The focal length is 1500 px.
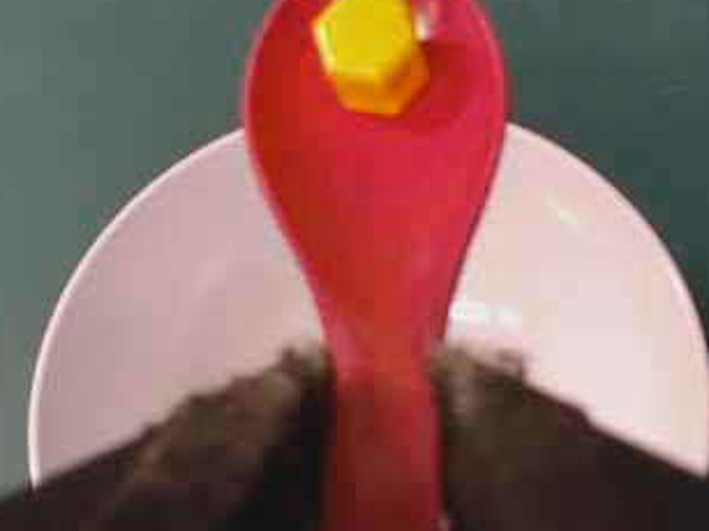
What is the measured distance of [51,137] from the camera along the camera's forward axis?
0.445 metres

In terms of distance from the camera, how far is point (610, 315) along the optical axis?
1.174 ft

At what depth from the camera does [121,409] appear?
36.3 centimetres

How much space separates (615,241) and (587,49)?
0.353 ft

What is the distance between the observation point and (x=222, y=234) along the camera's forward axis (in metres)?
0.375

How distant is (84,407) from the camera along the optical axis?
35.3cm

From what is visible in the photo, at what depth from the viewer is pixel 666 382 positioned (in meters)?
0.336

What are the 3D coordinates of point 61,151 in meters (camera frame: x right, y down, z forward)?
(-0.086, -0.033, 0.443)

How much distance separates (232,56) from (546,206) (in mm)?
130

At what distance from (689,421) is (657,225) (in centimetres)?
9.8

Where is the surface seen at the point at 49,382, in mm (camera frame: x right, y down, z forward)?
(-69, 27, 344)

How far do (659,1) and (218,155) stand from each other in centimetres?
15.5

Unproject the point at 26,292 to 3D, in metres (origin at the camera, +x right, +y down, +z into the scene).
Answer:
(-0.092, 0.008, 0.425)

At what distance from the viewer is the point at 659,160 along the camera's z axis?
419 millimetres

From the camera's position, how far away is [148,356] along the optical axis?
0.370 meters

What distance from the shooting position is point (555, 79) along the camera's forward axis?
43.4cm
